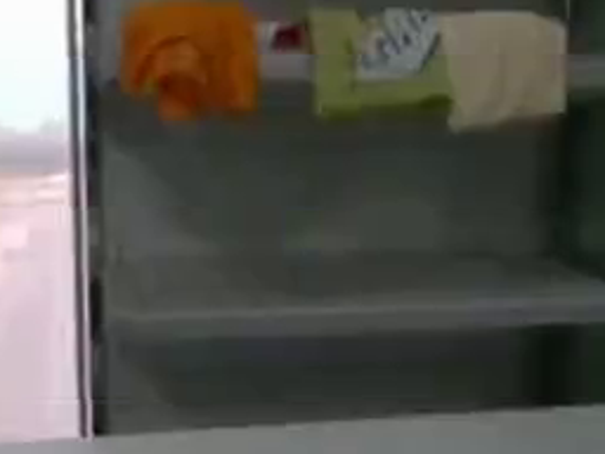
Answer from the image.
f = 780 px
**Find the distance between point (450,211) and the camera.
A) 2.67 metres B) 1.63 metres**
B

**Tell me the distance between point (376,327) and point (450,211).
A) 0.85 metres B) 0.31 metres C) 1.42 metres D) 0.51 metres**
D

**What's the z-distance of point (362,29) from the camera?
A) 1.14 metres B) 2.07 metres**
A

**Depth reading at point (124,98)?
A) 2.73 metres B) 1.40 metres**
B

